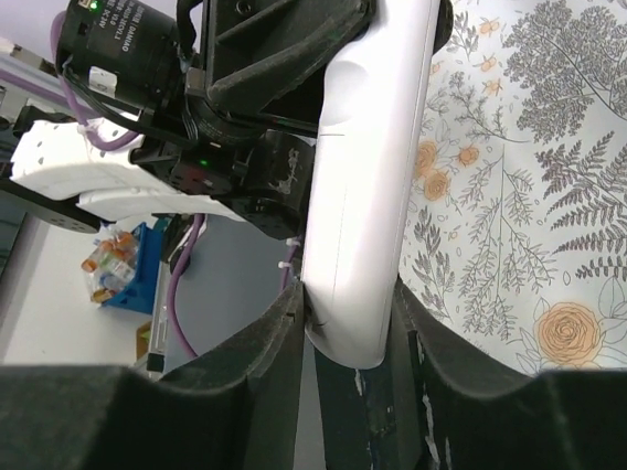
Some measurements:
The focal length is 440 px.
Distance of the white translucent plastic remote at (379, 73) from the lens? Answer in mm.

Looks like 121 mm.

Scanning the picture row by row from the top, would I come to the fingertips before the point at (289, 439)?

Yes.

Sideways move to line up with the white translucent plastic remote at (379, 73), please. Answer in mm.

8 mm to the right, roughly.

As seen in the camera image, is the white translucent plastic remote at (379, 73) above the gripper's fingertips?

Yes.

